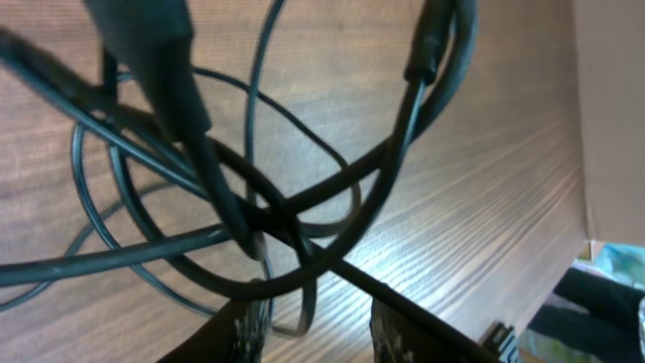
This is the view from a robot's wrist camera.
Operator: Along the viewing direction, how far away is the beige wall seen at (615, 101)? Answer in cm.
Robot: 57.4 centimetres.
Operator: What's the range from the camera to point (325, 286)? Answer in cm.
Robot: 26.3 centimetres.
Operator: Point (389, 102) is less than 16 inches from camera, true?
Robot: Yes.
